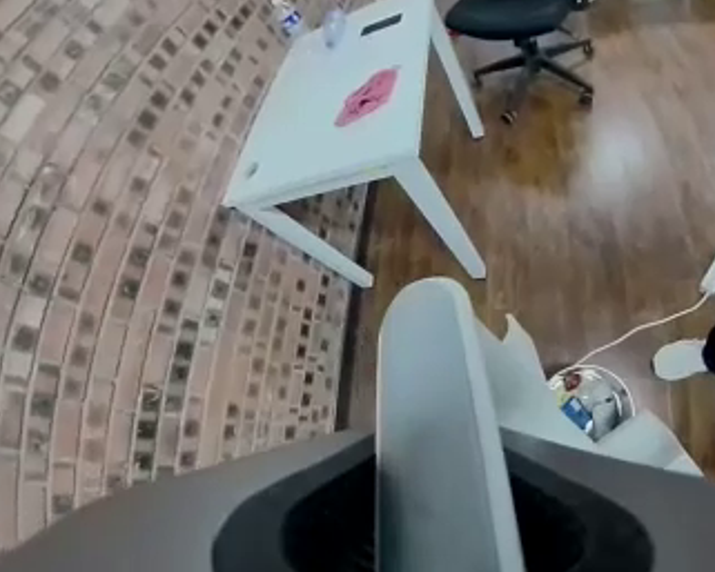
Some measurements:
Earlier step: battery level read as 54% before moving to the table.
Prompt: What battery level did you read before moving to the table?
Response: 54%

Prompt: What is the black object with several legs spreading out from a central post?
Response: An office chair

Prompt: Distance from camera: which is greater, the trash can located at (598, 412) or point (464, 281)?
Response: Point (464, 281).

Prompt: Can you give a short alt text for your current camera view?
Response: A robot's view of a white table with a pink item on it, beside a patterned brick-like wall.

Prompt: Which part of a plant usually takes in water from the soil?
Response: The roots

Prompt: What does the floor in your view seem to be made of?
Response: Wood or wood-look planks

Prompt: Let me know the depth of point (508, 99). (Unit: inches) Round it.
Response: 52 inches.

